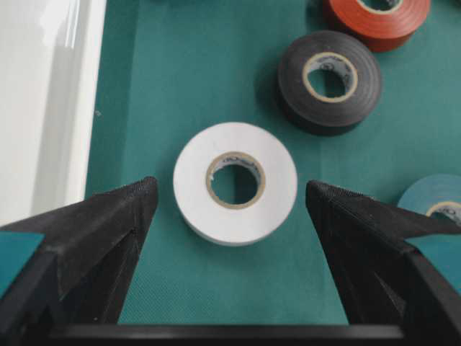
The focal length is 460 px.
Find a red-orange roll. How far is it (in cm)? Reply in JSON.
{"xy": [383, 30], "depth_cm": 31.4}
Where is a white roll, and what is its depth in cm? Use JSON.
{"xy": [225, 144], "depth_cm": 28.3}
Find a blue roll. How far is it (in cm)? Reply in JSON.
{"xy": [436, 194], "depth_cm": 28.2}
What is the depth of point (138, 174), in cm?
29.2
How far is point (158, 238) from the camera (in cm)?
28.1
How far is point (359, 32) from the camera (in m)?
0.31
